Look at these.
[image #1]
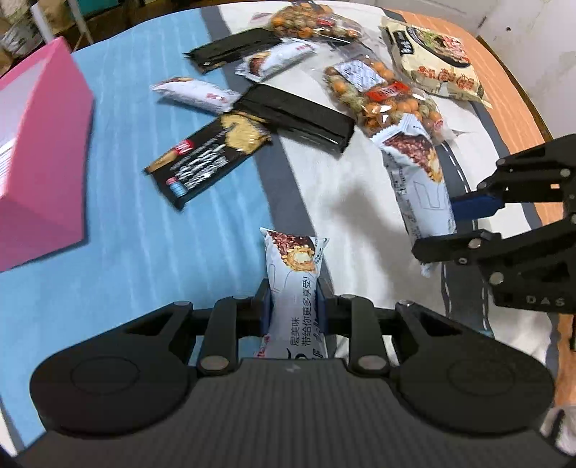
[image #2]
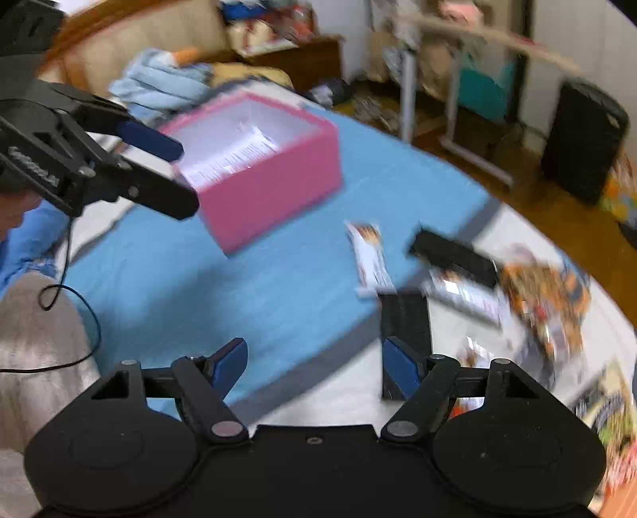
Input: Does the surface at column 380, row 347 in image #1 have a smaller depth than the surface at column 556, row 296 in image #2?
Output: Yes.
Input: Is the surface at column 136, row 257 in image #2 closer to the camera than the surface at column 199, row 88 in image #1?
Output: No.
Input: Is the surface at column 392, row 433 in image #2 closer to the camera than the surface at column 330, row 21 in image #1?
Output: Yes.
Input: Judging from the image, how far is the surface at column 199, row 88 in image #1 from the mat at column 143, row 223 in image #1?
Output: 14.8 centimeters.
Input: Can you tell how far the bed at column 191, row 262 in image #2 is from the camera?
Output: 39.5 centimeters.
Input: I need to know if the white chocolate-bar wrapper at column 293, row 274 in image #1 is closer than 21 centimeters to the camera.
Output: Yes.
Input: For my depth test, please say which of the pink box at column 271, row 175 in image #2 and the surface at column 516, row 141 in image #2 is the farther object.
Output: The surface at column 516, row 141 in image #2.
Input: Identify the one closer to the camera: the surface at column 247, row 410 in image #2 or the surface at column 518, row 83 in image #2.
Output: The surface at column 247, row 410 in image #2.
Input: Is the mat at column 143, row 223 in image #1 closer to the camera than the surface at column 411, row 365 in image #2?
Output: No.
